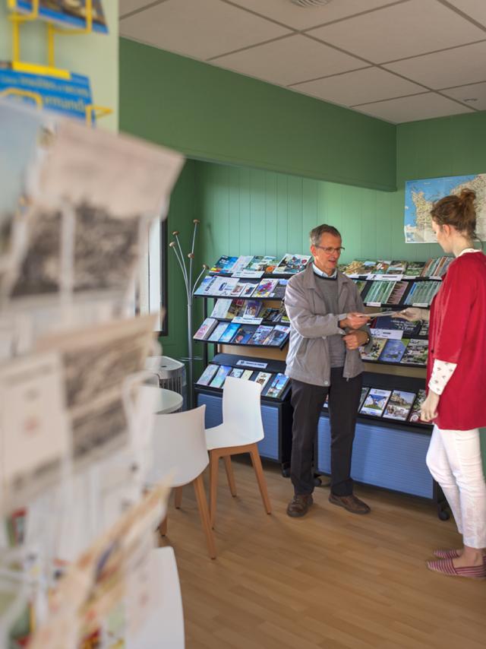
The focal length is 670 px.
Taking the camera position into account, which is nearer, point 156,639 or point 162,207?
point 162,207

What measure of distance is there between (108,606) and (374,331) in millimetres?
4445

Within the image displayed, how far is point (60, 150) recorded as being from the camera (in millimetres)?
694

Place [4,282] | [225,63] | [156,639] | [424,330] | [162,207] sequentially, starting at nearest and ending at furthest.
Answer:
[4,282]
[162,207]
[156,639]
[225,63]
[424,330]

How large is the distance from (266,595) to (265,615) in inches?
8.0

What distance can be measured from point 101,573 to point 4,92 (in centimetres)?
71

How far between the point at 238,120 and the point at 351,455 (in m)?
2.30

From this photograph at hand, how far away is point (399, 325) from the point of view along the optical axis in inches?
198

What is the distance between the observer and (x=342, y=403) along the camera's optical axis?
4402 millimetres

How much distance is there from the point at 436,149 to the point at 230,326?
7.35ft

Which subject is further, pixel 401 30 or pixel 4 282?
pixel 401 30

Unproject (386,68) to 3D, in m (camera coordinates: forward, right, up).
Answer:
(3.96, 0.85, 1.51)

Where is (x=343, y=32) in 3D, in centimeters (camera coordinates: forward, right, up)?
(337, 50, 147)

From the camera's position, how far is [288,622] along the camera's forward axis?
9.94 ft

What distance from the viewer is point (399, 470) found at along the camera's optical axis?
4.52 meters

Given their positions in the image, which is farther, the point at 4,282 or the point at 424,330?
the point at 424,330

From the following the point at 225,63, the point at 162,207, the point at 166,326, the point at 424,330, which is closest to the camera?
the point at 162,207

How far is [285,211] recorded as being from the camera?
607 centimetres

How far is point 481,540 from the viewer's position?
132 inches

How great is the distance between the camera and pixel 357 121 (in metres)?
5.07

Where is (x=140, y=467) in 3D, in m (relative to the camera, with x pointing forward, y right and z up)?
(0.92, -0.14, -0.20)

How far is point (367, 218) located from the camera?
5.55 m

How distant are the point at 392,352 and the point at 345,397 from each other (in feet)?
2.45
